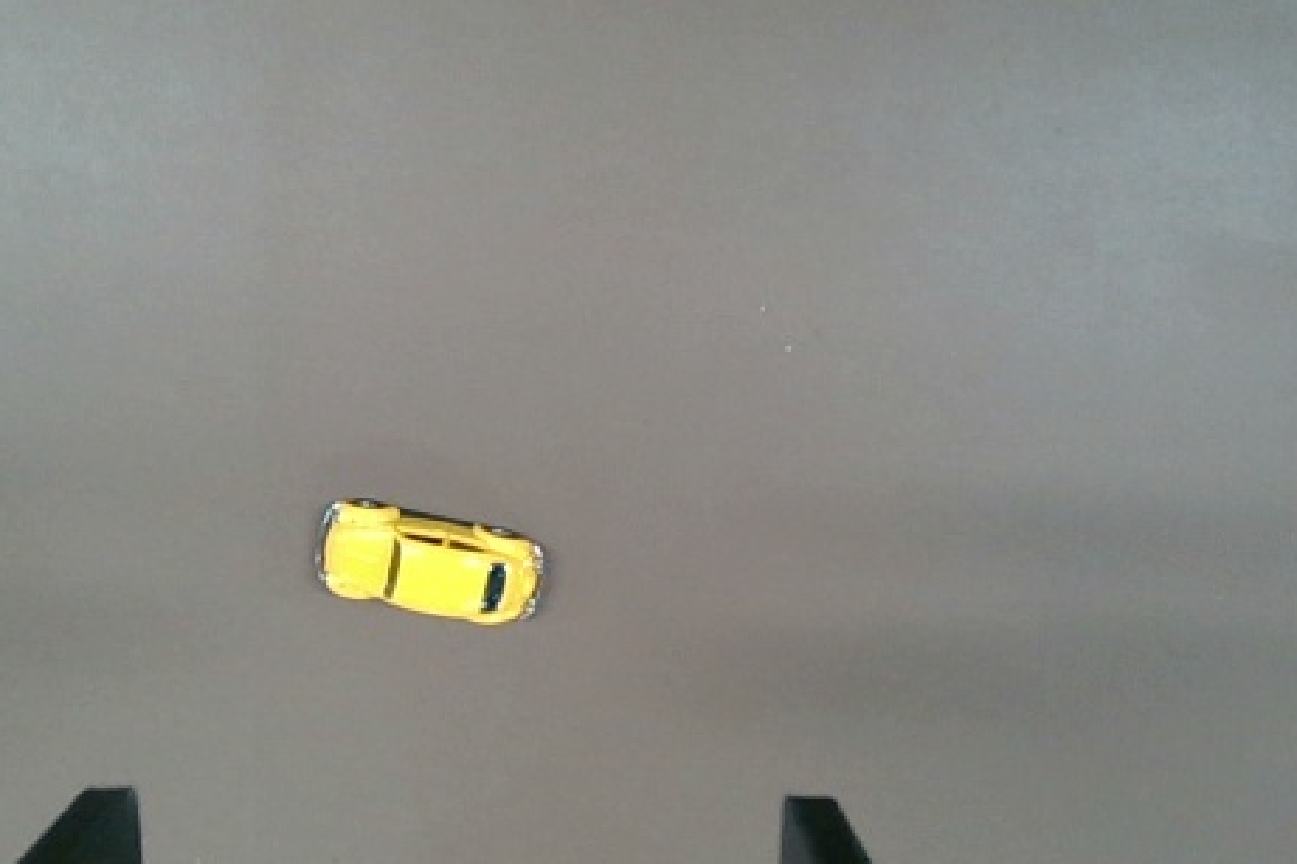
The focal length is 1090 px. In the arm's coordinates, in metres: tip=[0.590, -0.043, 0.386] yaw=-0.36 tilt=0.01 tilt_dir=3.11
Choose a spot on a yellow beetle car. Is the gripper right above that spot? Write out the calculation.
Yellow beetle car: pixel (417, 561)
Where the gripper would land: (522, 451)
Gap right in the picture ≈ -0.049 m
Gap up in the picture ≈ -0.048 m
Picture right, in the arm's axes = (cos(yaw), sin(yaw)) = (cos(-0.36), sin(-0.36)) = (0.936, -0.352)
Picture up, in the arm's axes = (-sin(yaw), cos(yaw)) = (0.352, 0.936)
Move = gap right × picture right + gap up × picture up = -0.049 × (0.936, -0.352) + (-0.048) × (0.352, 0.936) = (-0.063, -0.028) m
New position = tip + move = (0.590, -0.043) + (-0.063, -0.028) = (0.527, -0.071) m
Length of the move = √((-0.063)² + (-0.028)²) = 0.069 m
Lined up (within 0.02 m)? 0.069 ≥ 0.02, so no
